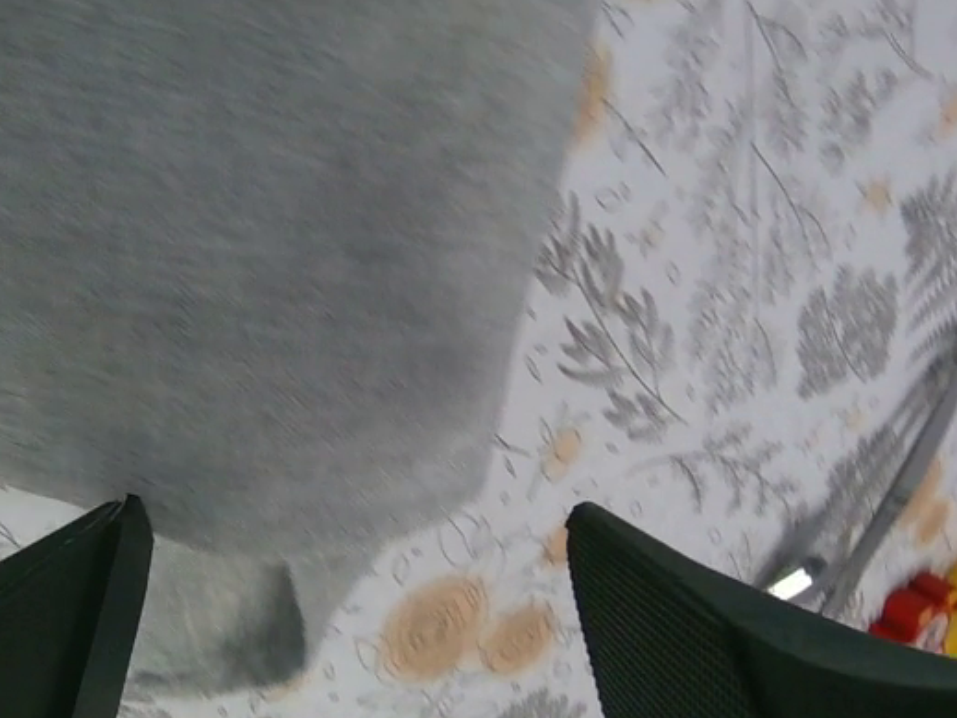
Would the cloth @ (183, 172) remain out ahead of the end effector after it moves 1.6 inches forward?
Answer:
Nope
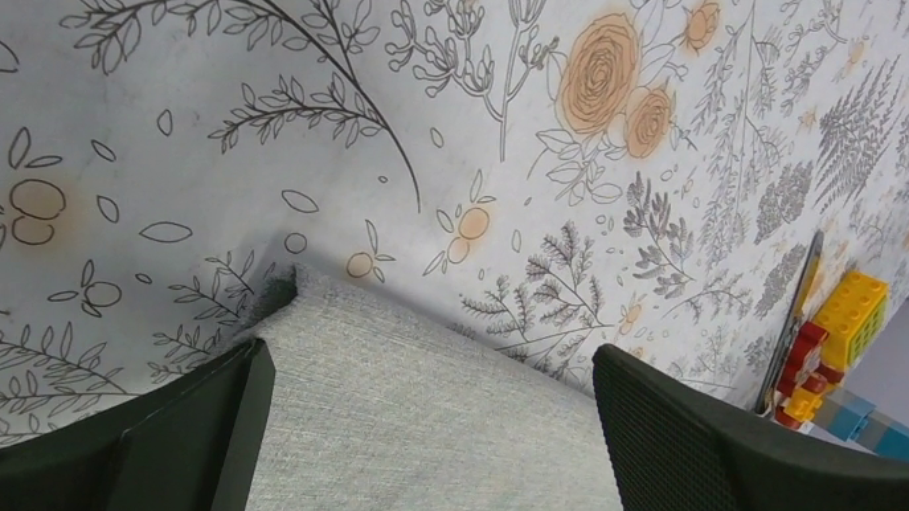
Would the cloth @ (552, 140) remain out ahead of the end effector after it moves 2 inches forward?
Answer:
Yep
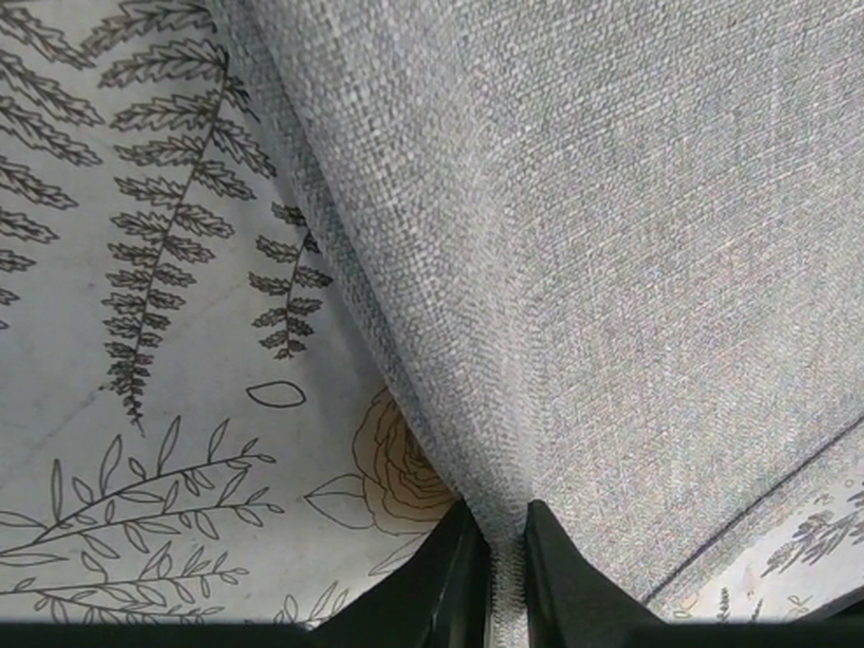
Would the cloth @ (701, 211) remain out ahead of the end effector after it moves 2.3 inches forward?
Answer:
Nope
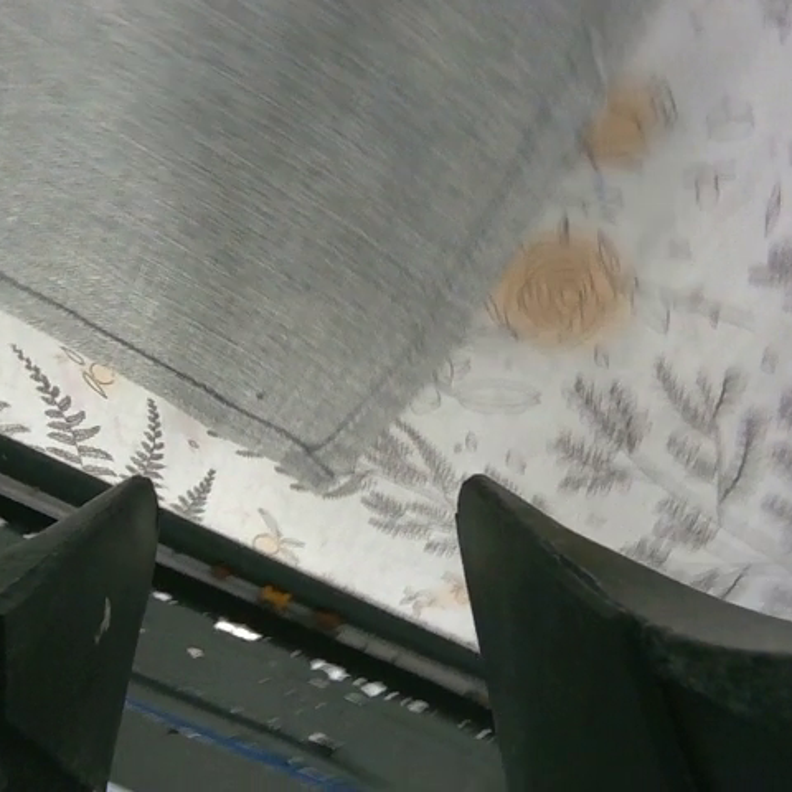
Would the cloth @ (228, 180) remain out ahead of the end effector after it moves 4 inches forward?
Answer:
Nope
